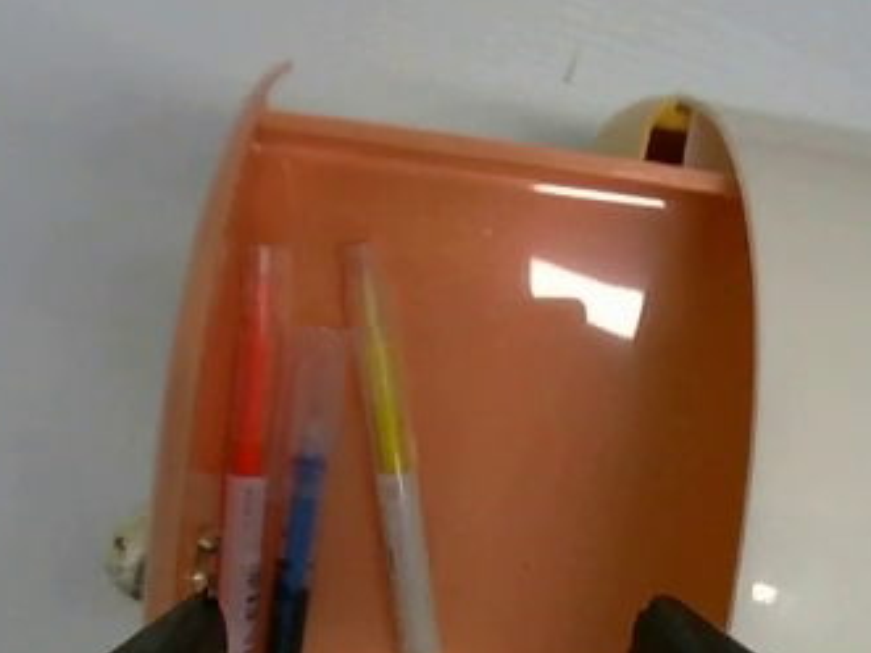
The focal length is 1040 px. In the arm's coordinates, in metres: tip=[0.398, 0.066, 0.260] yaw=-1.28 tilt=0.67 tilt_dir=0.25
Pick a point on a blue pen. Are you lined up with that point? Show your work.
Blue pen: pixel (319, 348)
Spot straight below the gripper: (418, 481)
Offset right in the image: about -0.022 m
Offset up in the image: about 0.032 m
Image right, in the arm's axes = (cos(yaw), sin(yaw)) = (cos(-1.28), sin(-1.28)) = (0.287, -0.958)
Image up, in the arm's axes = (-sin(yaw), cos(yaw)) = (0.958, 0.287)
Move = offset right * image right + offset up * image up = -0.022 * (0.287, -0.958) + 0.032 * (0.958, 0.287) = (0.024, 0.030) m
New position = tip + move = (0.398, 0.066) + (0.024, 0.030) = (0.422, 0.096) m
Distance to move = sqrt(0.024^2 + 0.030^2) = 0.038 m
Lined up (within 0.02 m)? 0.038 >= 0.02, so no
